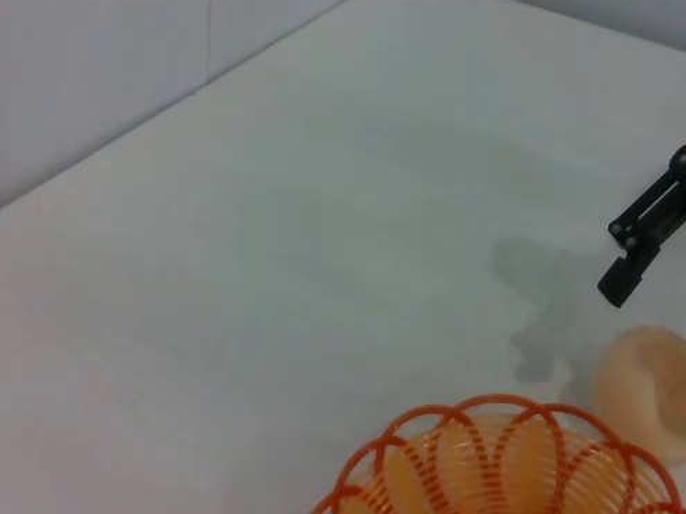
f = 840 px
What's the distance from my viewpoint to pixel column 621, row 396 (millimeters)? 387
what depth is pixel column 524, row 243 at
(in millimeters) 519
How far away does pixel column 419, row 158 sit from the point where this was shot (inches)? 23
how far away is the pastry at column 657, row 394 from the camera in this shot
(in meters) 0.39
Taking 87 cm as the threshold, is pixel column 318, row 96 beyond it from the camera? No
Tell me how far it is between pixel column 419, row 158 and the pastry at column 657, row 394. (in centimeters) 25
